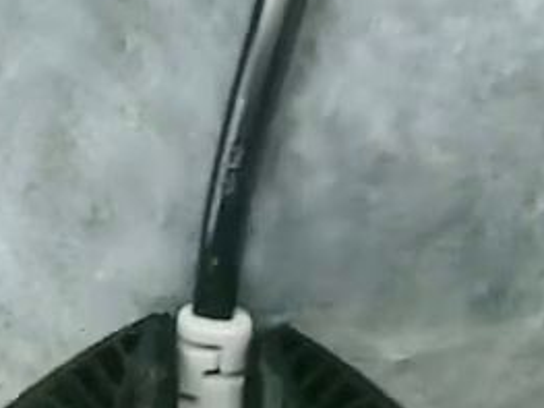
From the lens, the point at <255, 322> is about 124 mm away.
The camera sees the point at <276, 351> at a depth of 119 mm.
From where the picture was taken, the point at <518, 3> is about 107 mm away.
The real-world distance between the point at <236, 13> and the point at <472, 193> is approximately 37 mm.
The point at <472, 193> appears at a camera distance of 118 mm.
